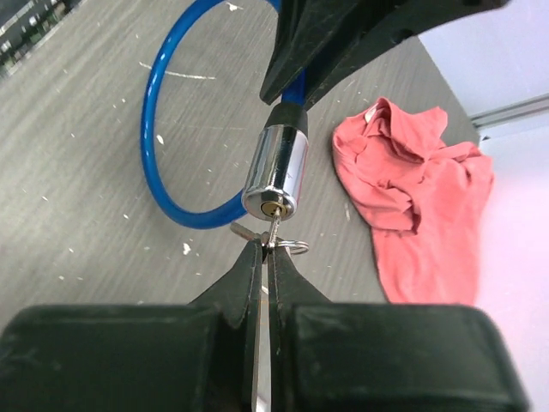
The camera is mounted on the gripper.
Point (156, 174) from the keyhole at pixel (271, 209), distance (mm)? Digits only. 170
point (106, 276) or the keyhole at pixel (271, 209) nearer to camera keyhole at pixel (271, 209)
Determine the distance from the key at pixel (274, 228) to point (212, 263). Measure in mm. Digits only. 206
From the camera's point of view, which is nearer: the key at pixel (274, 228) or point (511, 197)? key at pixel (274, 228)
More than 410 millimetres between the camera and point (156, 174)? nope
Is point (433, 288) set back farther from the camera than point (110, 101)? yep
